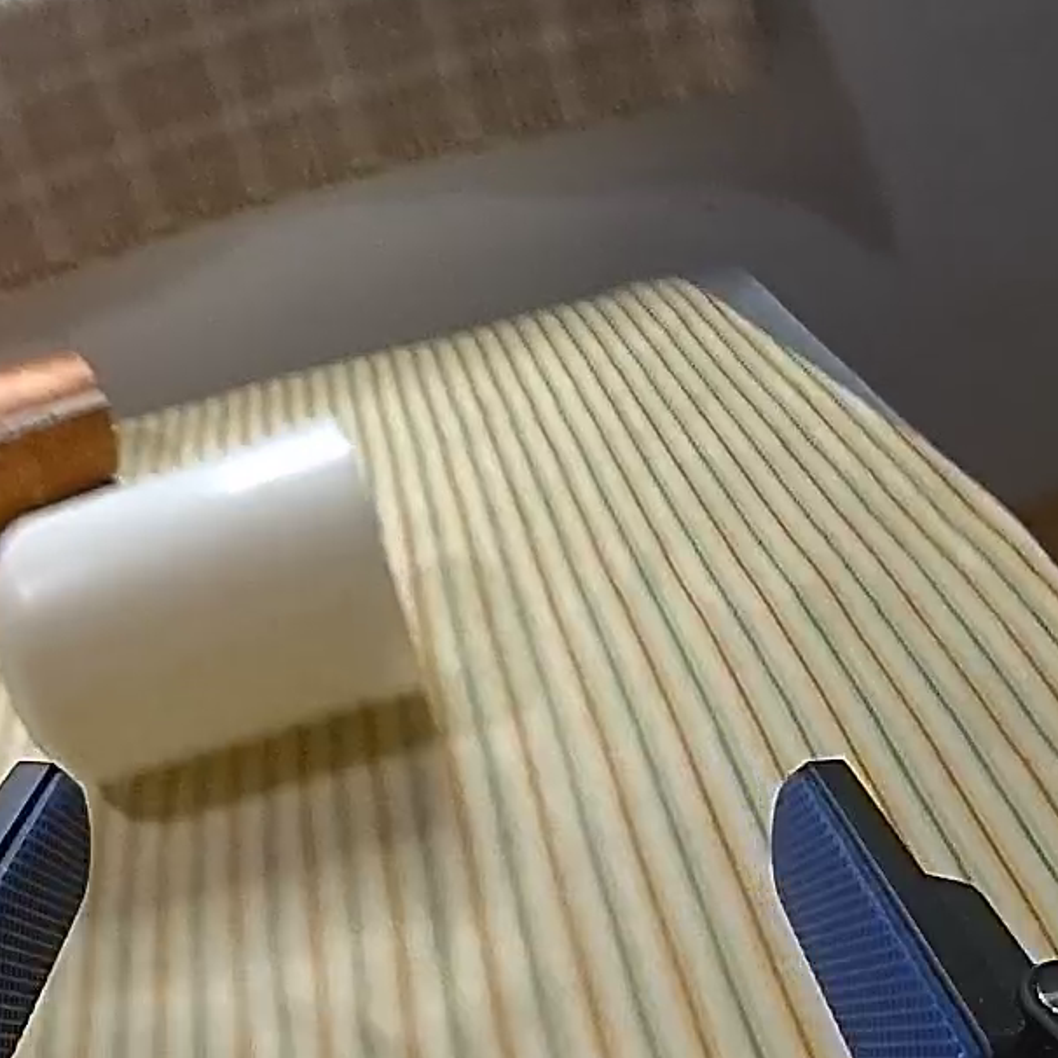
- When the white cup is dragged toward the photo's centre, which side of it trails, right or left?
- left
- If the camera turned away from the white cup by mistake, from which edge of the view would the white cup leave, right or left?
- left
